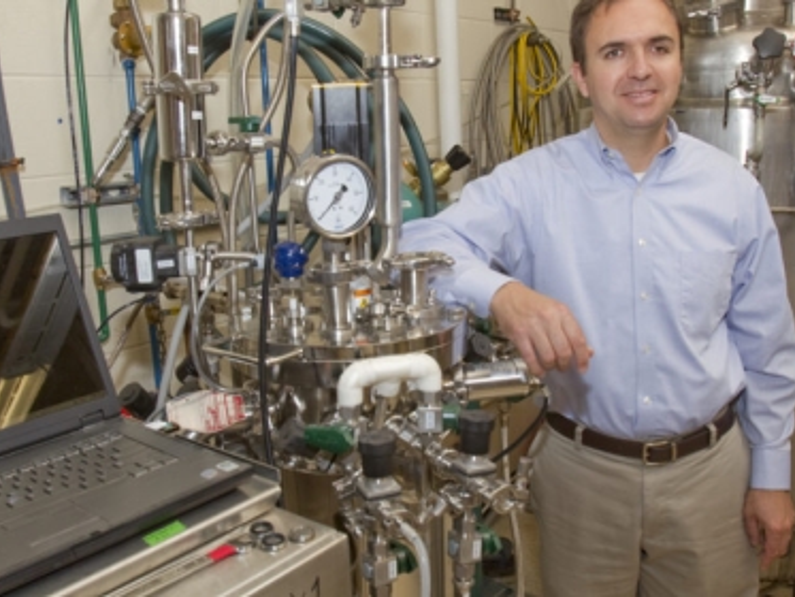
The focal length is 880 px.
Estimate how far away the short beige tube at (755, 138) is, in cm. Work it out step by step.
Edge pixels: (759, 96), (751, 173)
True size ≈ 17.1 cm
Size in the image = √((759 − 751)² + (173 − 96)²) = 77 px
Distance = focal length × true size ÷ size in the image = 880 × 17.1 ÷ 77 = 195.4 cm
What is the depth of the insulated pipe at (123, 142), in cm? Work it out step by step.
Edge pixels: (149, 96), (95, 188)
True size ≈ 19.9 cm
Size in the image = √((149 − 95)² + (188 − 96)²) = 107 px
Distance = focal length × true size ÷ size in the image = 880 × 19.9 ÷ 107 = 163.7 cm
